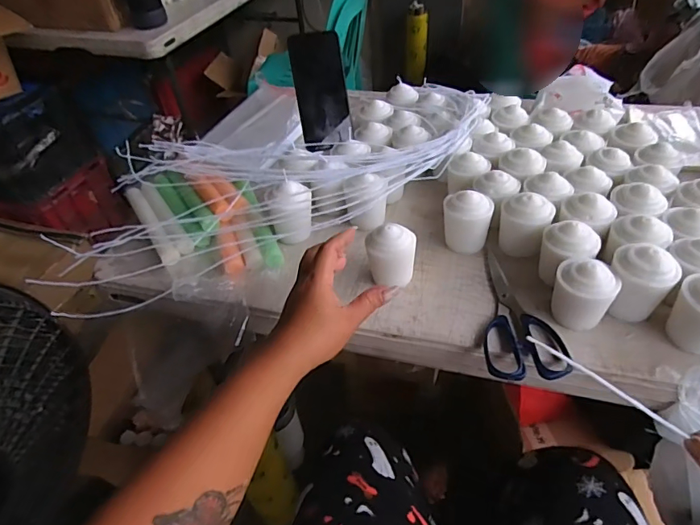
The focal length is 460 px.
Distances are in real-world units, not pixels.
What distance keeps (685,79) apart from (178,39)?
1343 mm

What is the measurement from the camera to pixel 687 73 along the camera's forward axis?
3.411 ft

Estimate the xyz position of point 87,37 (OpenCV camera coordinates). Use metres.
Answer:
(-0.742, -0.637, 1.288)

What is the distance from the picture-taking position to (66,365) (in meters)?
0.60

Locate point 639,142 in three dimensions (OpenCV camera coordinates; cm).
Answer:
(40.1, -16.7, 63.1)

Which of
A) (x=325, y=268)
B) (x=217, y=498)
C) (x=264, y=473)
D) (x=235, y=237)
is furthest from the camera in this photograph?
(x=264, y=473)

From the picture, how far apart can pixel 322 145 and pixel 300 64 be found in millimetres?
117

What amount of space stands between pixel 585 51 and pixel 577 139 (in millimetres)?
941

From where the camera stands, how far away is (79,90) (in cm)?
157.1

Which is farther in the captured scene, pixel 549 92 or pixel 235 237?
pixel 549 92

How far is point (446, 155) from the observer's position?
23.93 inches

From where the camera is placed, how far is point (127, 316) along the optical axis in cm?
56.6

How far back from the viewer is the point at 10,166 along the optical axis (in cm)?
143.2

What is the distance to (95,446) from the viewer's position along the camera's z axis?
2.238 feet

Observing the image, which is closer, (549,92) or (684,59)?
(549,92)

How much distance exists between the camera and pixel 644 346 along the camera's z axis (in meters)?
0.45

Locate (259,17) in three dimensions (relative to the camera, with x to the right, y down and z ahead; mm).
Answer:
(-461, -1253, 2327)

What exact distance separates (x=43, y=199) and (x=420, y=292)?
153.0cm

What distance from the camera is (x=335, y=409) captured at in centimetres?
108.7

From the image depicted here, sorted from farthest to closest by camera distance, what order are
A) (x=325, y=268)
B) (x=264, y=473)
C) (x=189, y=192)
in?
(x=264, y=473)
(x=189, y=192)
(x=325, y=268)

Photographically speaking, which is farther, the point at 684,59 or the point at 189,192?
the point at 684,59

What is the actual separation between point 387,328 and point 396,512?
0.698 ft

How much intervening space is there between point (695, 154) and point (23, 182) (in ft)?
5.84
